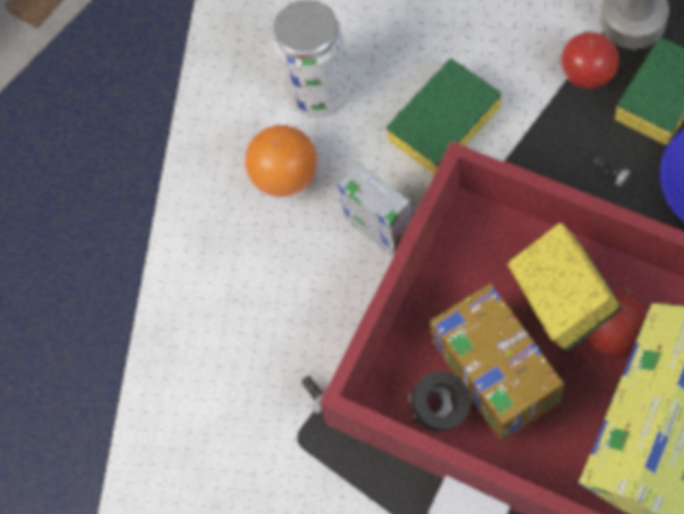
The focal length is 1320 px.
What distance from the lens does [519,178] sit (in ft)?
4.31

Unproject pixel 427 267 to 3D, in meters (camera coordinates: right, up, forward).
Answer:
(0.088, -0.011, 1.365)

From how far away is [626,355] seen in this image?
51.57 inches

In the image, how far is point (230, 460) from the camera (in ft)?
4.31

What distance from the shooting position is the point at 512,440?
1.29m

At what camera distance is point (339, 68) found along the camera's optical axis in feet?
4.51

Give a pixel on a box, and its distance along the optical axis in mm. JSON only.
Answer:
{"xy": [676, 421], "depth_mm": 1130}

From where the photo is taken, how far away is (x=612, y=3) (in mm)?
1429

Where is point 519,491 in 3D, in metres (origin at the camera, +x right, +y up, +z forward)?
(0.159, -0.209, 1.198)

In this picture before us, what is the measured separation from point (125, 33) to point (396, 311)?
4.683 feet

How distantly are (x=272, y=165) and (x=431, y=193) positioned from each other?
0.17 m

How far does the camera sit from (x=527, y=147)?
1.41 metres

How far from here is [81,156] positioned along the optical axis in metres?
2.50

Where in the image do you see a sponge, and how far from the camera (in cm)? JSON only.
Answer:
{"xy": [663, 90], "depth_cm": 138.3}
